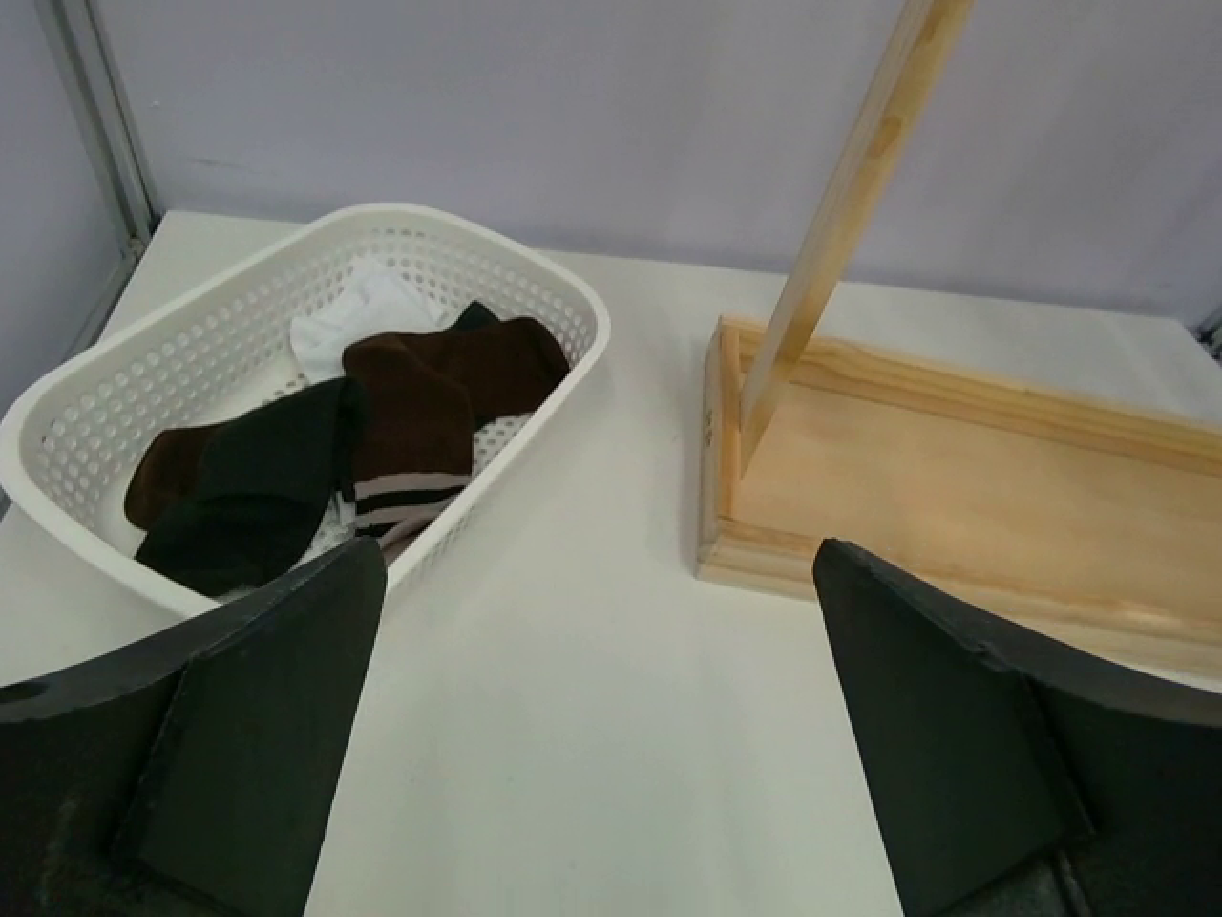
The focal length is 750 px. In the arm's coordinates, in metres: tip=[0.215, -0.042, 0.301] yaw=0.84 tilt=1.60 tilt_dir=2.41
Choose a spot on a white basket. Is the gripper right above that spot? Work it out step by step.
White basket: pixel (205, 358)
Spot straight below the gripper: (501, 894)
Offset right in the image: about -0.232 m
Offset up in the image: about 0.299 m
Image right, in the arm's axes = (cos(yaw), sin(yaw)) = (cos(0.84), sin(0.84)) = (0.667, 0.745)
Image up, in the arm's axes = (-sin(yaw), cos(yaw)) = (-0.745, 0.667)
Move = offset right * image right + offset up * image up = -0.232 * (0.667, 0.745) + 0.299 * (-0.745, 0.667) = (-0.377, 0.027) m
New position = tip + move = (0.215, -0.042) + (-0.377, 0.027) = (-0.162, -0.015) m
Length of the move = sqrt((-0.377)^2 + 0.027^2) = 0.378 m
Lined up (within 0.02 m)? 0.378 >= 0.02, so no
